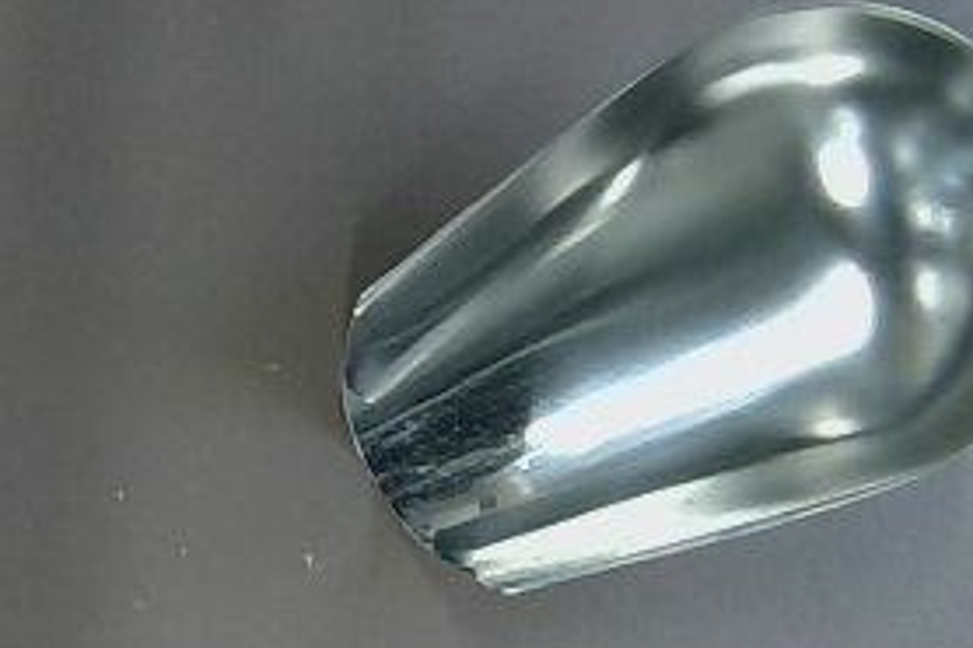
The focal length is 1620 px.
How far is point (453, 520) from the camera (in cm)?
34.8
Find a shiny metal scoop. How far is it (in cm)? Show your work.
Pixel: (729, 295)
Edges: (824, 10), (951, 454)
Size in pixels = √((951 - 824)² + (454 - 10)²) = 462 px
True size ≈ 9.3 cm
Distance from the camera = focal length · true size / size in pixels = 1620 · 9.3 / 462 = 32.6 cm
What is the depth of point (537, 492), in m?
0.343
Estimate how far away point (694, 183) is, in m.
0.330
